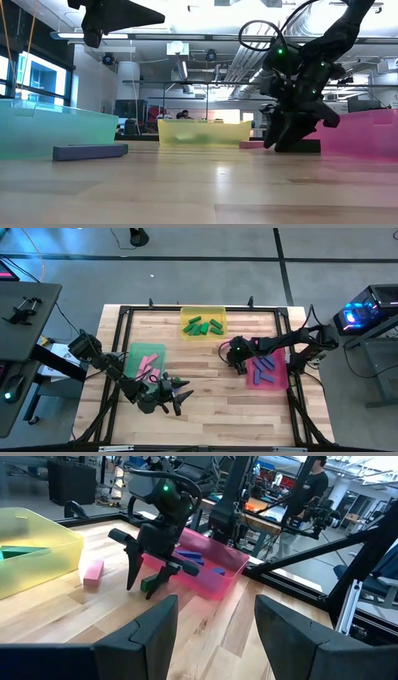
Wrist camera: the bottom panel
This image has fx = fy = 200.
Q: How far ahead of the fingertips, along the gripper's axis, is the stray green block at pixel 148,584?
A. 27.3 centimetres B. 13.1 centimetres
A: A
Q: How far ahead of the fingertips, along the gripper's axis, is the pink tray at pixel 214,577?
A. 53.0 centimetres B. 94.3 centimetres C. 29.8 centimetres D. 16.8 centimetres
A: C
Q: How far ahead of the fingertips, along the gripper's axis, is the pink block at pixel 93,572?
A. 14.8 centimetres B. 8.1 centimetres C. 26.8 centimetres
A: C
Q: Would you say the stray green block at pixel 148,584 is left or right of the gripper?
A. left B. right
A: A
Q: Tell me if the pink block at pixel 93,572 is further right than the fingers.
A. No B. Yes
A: A
